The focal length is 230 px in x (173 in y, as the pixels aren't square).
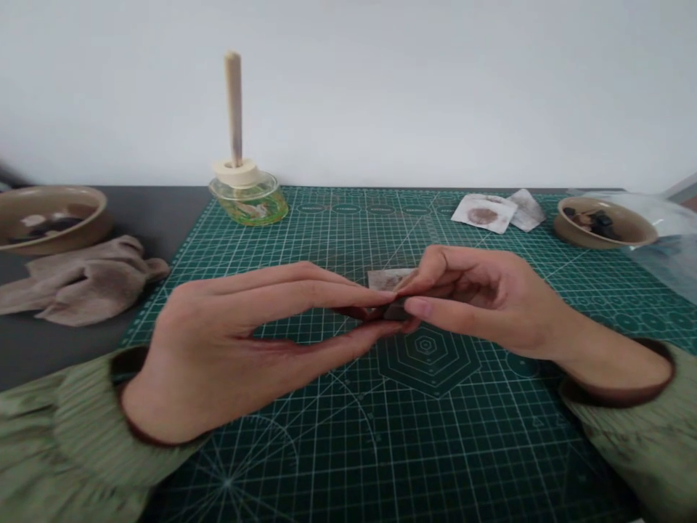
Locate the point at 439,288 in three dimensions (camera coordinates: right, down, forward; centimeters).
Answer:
(6.7, 2.6, 15.8)

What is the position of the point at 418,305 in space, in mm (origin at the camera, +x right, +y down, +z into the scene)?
(40, 33, 123)

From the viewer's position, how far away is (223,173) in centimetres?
24.4

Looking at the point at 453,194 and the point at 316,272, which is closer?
the point at 316,272

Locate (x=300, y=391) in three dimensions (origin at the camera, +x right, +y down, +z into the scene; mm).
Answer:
(-34, 130, 174)

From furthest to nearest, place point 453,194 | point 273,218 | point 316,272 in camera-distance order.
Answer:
point 453,194
point 273,218
point 316,272

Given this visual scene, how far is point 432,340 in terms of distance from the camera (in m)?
0.192

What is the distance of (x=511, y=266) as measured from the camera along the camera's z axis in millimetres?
125

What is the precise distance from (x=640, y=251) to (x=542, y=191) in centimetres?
18.0

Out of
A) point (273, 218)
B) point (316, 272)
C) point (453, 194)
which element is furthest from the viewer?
point (453, 194)

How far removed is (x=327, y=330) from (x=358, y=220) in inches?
7.97

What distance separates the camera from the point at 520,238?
0.908 feet

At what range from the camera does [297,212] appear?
1.023 ft

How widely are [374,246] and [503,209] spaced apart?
19.8cm

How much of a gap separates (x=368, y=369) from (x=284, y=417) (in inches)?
2.73

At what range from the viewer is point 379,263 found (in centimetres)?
25.4

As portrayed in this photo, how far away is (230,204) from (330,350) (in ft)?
0.753

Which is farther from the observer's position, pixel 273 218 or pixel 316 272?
pixel 273 218

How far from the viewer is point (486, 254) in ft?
0.435

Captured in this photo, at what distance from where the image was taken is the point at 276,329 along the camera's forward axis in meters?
0.154

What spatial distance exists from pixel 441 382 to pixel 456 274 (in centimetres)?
11.7

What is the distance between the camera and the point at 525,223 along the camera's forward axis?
0.928 ft
